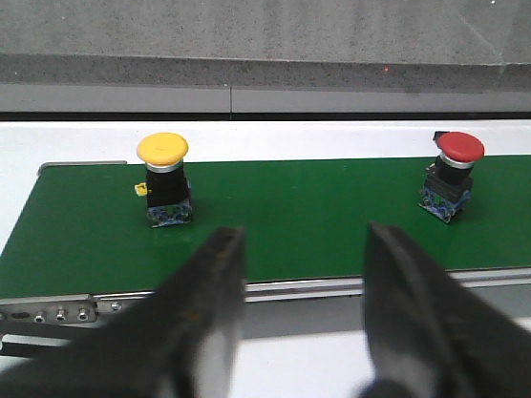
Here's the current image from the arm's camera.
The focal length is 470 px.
Suppose a fan blew on the yellow button at pixel x=162, y=149 from the side that faces the centre of the picture. Which way would it get pushed, right or left? Format: JSON
Answer: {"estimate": "left"}
Suppose a light puff of air blows the yellow button at pixel x=162, y=149 slightly toward the camera's right. Do the yellow button at pixel x=162, y=149 and the red button at pixel x=461, y=147 end up further apart or closer together? Format: JSON
Answer: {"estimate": "closer together"}
